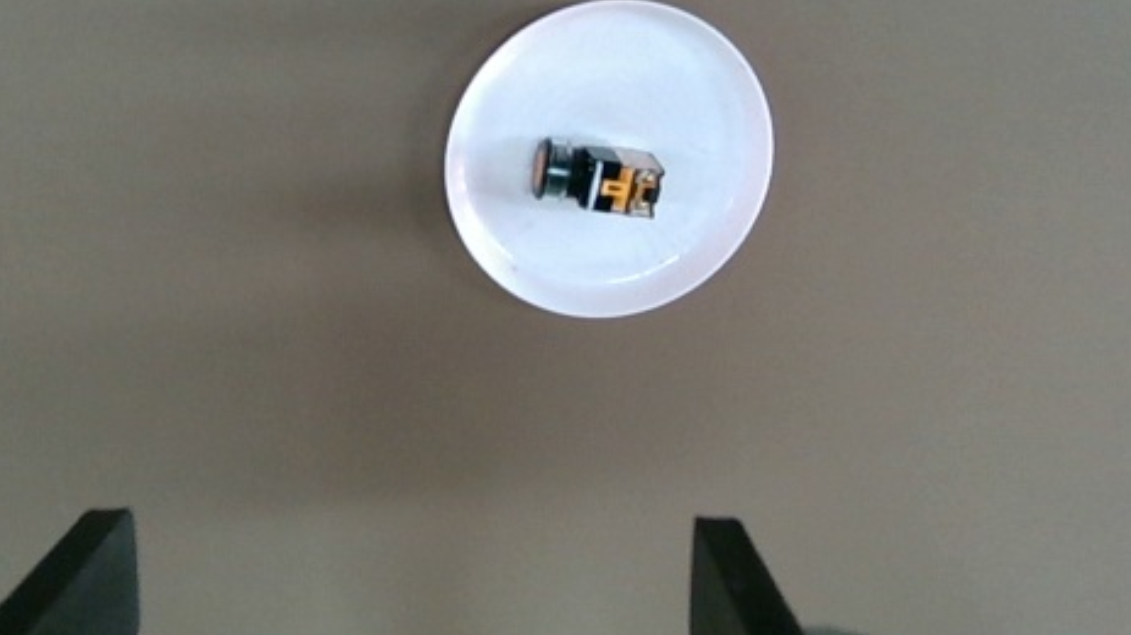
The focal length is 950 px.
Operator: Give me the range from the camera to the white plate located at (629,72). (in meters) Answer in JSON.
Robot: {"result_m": 0.523}
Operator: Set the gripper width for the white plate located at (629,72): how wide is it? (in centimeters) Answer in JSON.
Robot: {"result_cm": 18.5}
